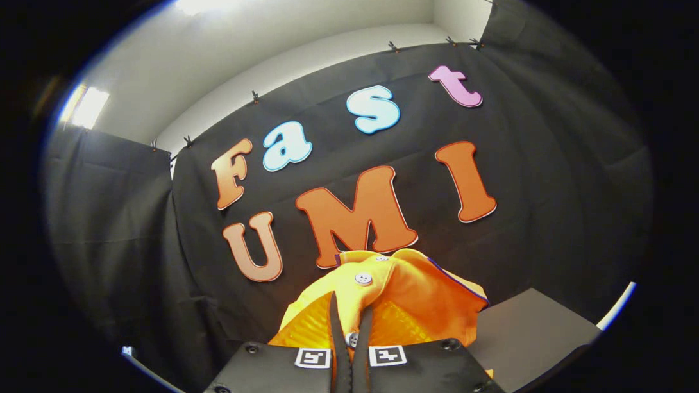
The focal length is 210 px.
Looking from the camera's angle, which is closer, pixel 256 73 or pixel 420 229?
pixel 420 229

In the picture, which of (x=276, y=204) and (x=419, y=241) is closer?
(x=419, y=241)

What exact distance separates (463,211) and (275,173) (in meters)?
0.754

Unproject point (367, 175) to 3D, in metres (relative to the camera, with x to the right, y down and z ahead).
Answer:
(0.065, -0.084, 0.742)

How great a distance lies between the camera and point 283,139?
89.8cm

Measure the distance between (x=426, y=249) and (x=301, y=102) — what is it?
0.947 metres

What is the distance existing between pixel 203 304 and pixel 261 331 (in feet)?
1.161

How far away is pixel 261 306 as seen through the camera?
729 millimetres

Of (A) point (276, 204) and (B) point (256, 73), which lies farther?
(B) point (256, 73)

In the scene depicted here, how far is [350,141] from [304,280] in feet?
2.088

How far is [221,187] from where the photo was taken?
3.033ft

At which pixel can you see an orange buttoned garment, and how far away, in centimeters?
[409,300], 12.2 centimeters

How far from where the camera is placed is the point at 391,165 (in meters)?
0.731

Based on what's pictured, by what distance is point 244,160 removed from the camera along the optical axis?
3.046 ft

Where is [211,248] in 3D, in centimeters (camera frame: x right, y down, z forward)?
(-69.0, 28.7, 85.5)

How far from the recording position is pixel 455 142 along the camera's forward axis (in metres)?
0.695

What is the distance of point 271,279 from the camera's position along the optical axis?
74.5cm

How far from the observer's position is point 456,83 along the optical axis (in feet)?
2.490
